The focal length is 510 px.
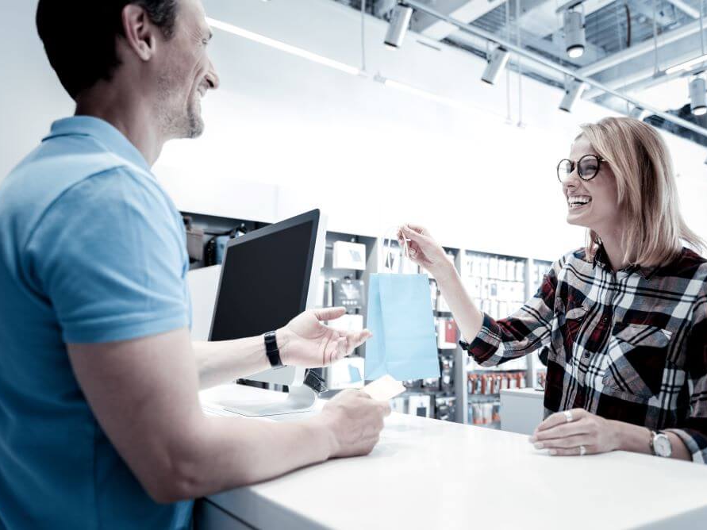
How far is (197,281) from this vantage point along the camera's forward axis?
2.30 metres

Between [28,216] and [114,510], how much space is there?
391 millimetres

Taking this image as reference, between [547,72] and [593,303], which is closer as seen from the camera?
[593,303]

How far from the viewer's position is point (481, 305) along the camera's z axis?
5694 mm

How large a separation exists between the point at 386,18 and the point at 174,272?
5828 mm

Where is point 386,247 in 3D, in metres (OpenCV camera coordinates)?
(0.09, -0.05, 1.49)

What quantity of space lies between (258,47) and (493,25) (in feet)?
10.4

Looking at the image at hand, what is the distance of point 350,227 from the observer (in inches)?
182

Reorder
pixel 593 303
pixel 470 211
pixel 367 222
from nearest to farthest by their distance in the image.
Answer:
pixel 593 303, pixel 367 222, pixel 470 211

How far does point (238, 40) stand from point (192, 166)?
1.33 meters

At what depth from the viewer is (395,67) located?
574cm

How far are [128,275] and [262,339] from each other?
0.70 m

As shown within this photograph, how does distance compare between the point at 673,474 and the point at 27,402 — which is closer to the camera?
the point at 27,402

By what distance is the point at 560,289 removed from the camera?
1.66m

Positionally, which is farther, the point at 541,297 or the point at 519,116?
the point at 519,116

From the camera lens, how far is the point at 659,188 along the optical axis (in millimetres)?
1497

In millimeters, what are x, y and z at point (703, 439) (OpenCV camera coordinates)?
(777, 387, 1156)

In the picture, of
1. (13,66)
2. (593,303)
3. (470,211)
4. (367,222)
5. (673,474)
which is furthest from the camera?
(470,211)

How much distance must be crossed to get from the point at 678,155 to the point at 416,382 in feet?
23.3

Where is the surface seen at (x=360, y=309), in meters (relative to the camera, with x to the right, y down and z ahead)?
(0.06, 0.40, 4.65)

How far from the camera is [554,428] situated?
975mm

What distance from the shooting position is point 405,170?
18.8ft

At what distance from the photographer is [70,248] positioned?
57 cm
